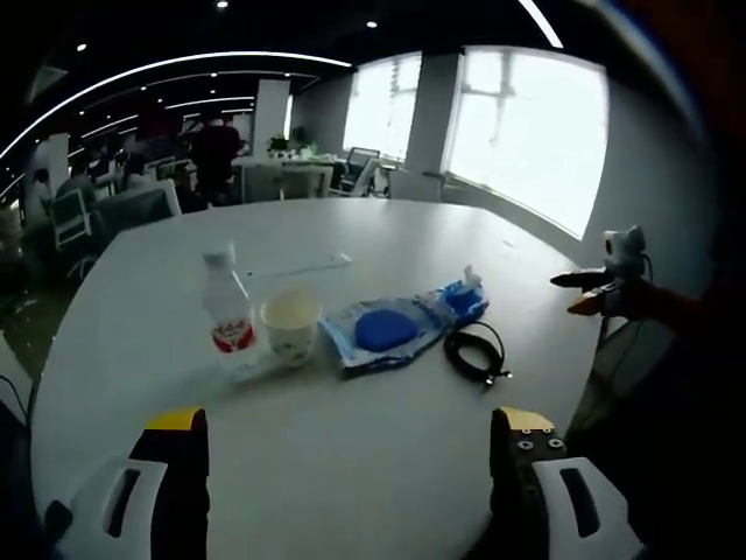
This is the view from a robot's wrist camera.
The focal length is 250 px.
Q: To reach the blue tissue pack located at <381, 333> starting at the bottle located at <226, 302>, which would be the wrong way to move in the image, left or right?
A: left
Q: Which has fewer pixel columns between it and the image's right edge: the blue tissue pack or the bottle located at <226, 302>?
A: the blue tissue pack
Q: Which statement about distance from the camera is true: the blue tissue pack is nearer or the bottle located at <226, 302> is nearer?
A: the bottle is nearer
